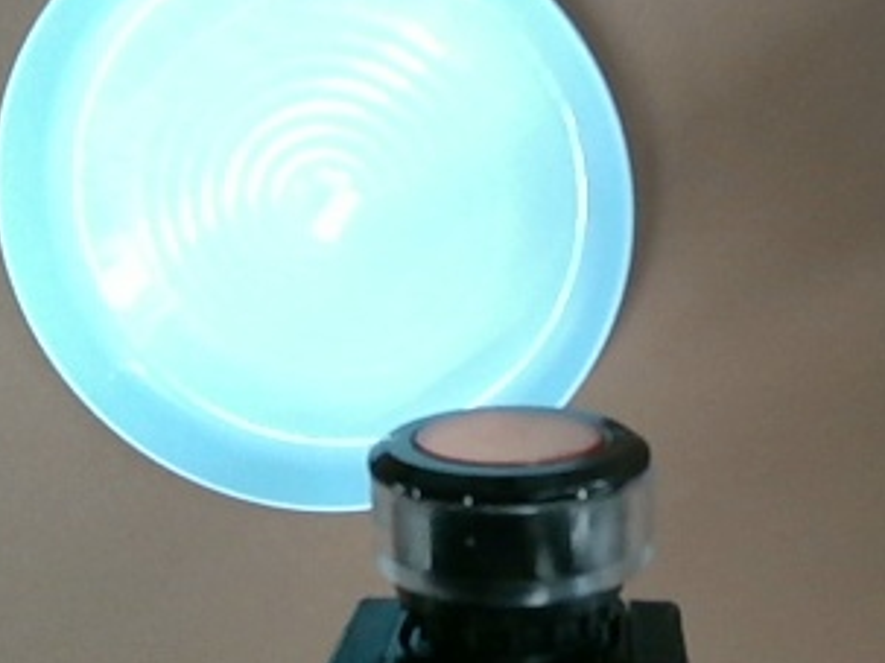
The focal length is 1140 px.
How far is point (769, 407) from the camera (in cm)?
36.0
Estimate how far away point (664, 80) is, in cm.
33.4
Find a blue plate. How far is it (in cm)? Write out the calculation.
Pixel: (313, 179)
Edge pixels: (32, 329), (579, 40)
Span in the image = √((579 − 32)² + (329 − 40)²) = 619 px
True span ≈ 18.3 cm
Distance = focal length × true span / span in the image = 1140 × 18.3 / 619 = 33.7 cm
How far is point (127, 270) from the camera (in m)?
0.34
